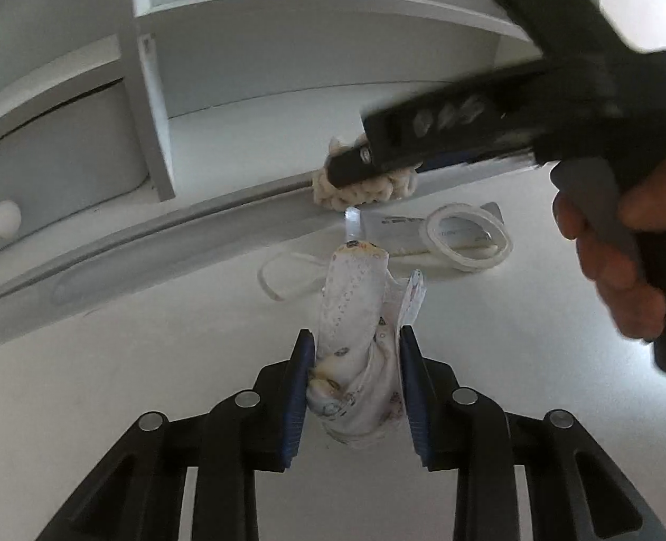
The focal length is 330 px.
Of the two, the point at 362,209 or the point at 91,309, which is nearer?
the point at 91,309

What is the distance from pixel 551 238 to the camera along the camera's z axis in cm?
19.8

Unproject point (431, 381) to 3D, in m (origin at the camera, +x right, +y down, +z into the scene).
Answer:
(0.027, 0.032, 0.086)

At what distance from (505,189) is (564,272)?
87 mm

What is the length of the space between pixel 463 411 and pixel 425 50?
17.18 inches

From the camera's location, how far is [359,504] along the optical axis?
99 mm

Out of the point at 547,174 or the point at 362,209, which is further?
the point at 547,174

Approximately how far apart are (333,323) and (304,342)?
13mm

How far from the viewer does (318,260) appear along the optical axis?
17.3 cm

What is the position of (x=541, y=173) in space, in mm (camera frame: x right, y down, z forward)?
(201, -93, 258)

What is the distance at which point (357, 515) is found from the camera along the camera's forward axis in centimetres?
9.6

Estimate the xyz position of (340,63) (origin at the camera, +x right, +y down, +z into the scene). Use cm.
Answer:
(0.5, -24.0, 32.2)

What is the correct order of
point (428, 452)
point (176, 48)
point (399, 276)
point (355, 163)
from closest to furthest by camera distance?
point (428, 452)
point (355, 163)
point (399, 276)
point (176, 48)

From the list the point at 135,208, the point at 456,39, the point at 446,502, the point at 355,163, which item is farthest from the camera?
the point at 456,39

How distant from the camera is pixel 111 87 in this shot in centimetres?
13.7

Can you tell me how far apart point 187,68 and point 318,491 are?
34.9 cm

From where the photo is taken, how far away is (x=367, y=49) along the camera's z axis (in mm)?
320

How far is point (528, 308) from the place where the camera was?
15.9 cm

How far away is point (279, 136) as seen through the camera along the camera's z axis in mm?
253

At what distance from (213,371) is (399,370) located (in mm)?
79

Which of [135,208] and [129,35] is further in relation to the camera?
[135,208]

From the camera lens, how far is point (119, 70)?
0.127 m
